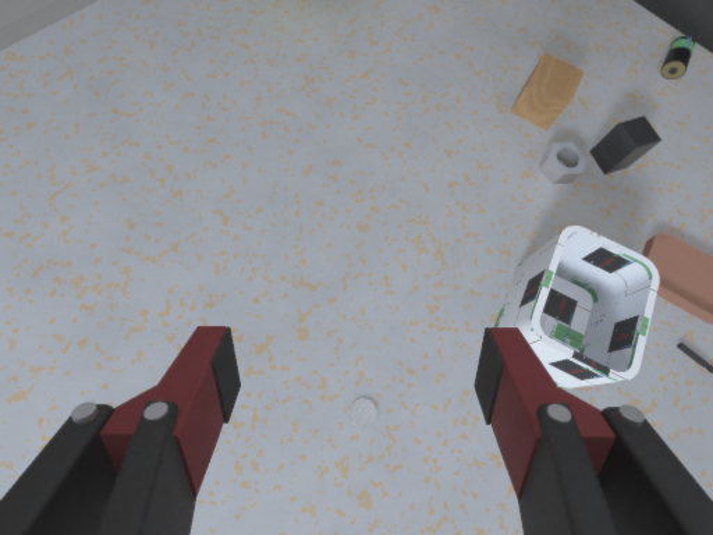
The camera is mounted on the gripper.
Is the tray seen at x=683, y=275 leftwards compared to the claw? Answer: No.
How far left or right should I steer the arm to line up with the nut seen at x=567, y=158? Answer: 9.0 inches to the right.
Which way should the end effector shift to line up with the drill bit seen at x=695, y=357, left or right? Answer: It's right for the drill bit seen at x=695, y=357.
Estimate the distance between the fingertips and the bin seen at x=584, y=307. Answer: 13.9 inches, roughly.
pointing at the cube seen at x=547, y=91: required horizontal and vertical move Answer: Move 7.8 inches to the right and 1.2 inches up to align with the cube seen at x=547, y=91.
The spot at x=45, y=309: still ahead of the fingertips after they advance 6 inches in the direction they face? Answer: Yes.
